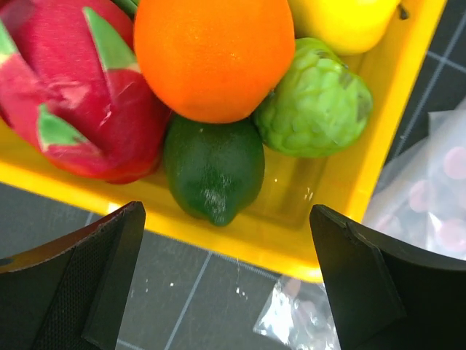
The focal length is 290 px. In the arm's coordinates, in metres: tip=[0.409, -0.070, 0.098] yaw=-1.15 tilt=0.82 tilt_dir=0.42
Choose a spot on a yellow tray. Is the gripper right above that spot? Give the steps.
Yellow tray: pixel (269, 237)
Spot straight below the gripper: (227, 207)
Gap right in the picture: about 0.029 m
Gap up in the picture: about -0.027 m
Picture right, in the arm's axes = (cos(yaw), sin(yaw)) = (cos(-1.15), sin(-1.15)) = (0.408, -0.913)
Picture up, in the arm's axes = (-sin(yaw), cos(yaw)) = (0.913, 0.408)
Move = gap right * picture right + gap up * picture up = 0.029 * (0.408, -0.913) + (-0.027) * (0.913, 0.408) = (-0.013, -0.037) m
New position = tip + move = (0.409, -0.070) + (-0.013, -0.037) = (0.396, -0.107) m
Distance to move = sqrt((-0.013)^2 + (-0.037)^2) = 0.039 m
Lined up (within 0.02 m)? 0.039 >= 0.02, so no
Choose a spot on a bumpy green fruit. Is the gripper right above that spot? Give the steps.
Bumpy green fruit: pixel (314, 114)
Spot straight below the gripper: (227, 207)
Gap right in the picture: about 0.047 m
Gap up in the picture: about 0.051 m
Picture right, in the arm's axes = (cos(yaw), sin(yaw)) = (cos(-1.15), sin(-1.15)) = (0.408, -0.913)
Picture up, in the arm's axes = (-sin(yaw), cos(yaw)) = (0.913, 0.408)
Move = gap right * picture right + gap up * picture up = 0.047 * (0.408, -0.913) + 0.051 * (0.913, 0.408) = (0.066, -0.022) m
New position = tip + move = (0.409, -0.070) + (0.066, -0.022) = (0.475, -0.092) m
Distance to move = sqrt(0.066^2 + (-0.022)^2) = 0.070 m
Lined up (within 0.02 m)? 0.070 >= 0.02, so no
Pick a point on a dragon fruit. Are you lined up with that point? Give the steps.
Dragon fruit: pixel (76, 98)
Spot straight below the gripper: (227, 207)
Gap right in the picture: about -0.072 m
Gap up in the picture: about 0.055 m
Picture right, in the arm's axes = (cos(yaw), sin(yaw)) = (cos(-1.15), sin(-1.15)) = (0.408, -0.913)
Picture up, in the arm's axes = (-sin(yaw), cos(yaw)) = (0.913, 0.408)
Move = gap right * picture right + gap up * picture up = -0.072 * (0.408, -0.913) + 0.055 * (0.913, 0.408) = (0.021, 0.088) m
New position = tip + move = (0.409, -0.070) + (0.021, 0.088) = (0.430, 0.018) m
Distance to move = sqrt(0.021^2 + 0.088^2) = 0.090 m
Lined up (within 0.02 m)? 0.090 >= 0.02, so no
